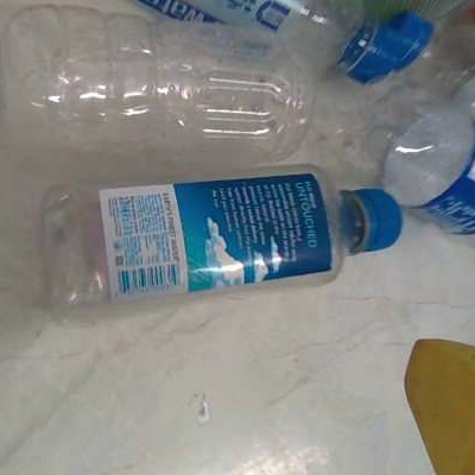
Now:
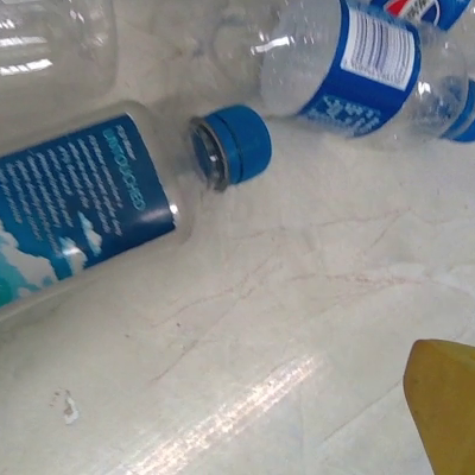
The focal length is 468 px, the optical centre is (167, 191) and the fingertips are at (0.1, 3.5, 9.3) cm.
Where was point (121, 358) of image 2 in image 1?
[248, 376]
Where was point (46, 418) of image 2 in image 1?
[185, 414]
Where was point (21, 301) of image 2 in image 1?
[214, 292]
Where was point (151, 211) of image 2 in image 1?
[319, 250]
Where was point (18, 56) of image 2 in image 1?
[247, 121]
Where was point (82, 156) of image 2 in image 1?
[279, 196]
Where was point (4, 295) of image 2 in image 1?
[207, 282]
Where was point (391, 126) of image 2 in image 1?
out of view
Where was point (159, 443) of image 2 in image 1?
[268, 459]
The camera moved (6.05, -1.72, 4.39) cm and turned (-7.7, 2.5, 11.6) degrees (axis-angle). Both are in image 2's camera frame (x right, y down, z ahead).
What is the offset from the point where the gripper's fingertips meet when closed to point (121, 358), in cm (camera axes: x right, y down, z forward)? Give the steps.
Match in image 1: (248, 376)
Lens distortion: small
Without the rotation = (248, 376) rotated by (7.7, -2.5, -11.6) degrees = (252, 289)
Parallax in x = 252 - 121 = 131 px
Pixels from centre = 252 - 167 = 85 px
Depth = (focal length * move right - pixels from centre * move ahead) / parallax = (468 * 6.05 - 85 * 4.39) / 131 = (2831.4 - 373.15) / 131 = 2458.25 / 131 = 18.8 cm
Right of the camera = (x - centre x) * depth / focal length = (121 - 167) * 18.8 / 468 = -1.8 cm
Down from the camera = (y - centre y) * depth / focal length = (358 - 191) * 18.8 / 468 = 6.7 cm
From the fingertips = (right, down, depth) - fingertips = (-1.8, 6.7, 18.8) - (0.1, 3.5, 9.3) = (-1.9, 3.2, 9.5) cm
Is that point where the fingertips would close? no
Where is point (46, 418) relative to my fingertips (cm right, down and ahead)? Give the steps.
Match in image 1: (185, 414)
Lens distortion: small
Without the rotation = (185, 414) rotated by (7.7, -2.5, -11.6) degrees = (200, 335)
Parallax in x = 200 - 46 = 154 px
Pixels from centre = 200 - 167 = 33 px
Depth = (focal length * move right - pixels from centre * move ahead) / parallax = (468 * 6.05 - 33 * 4.39) / 154 = (2831.4 - 144.87) / 154 = 2686.53 / 154 = 17.4 cm
Right of the camera = (x - centre x) * depth / focal length = (46 - 167) * 17.4 / 468 = -4.5 cm
Down from the camera = (y - centre y) * depth / focal length = (418 - 191) * 17.4 / 468 = 8.4 cm
From the fingertips = (right, down, depth) - fingertips = (-4.5, 8.4, 17.4) - (0.1, 3.5, 9.3) = (-4.6, 4.9, 8.1) cm
Is that point where the fingertips would close? no
